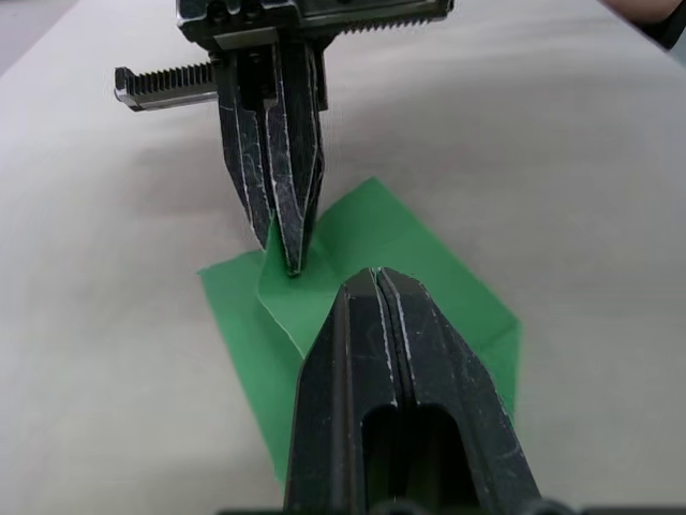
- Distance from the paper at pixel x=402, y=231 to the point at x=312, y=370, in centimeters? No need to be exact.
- 8 centimeters
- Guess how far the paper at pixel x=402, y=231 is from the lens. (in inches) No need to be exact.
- 6 inches
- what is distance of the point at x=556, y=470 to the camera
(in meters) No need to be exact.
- 0.10 meters
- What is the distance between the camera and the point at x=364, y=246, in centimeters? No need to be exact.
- 14 centimeters
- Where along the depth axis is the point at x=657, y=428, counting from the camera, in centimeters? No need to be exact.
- 10 centimeters
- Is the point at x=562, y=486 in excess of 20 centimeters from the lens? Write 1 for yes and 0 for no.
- 0
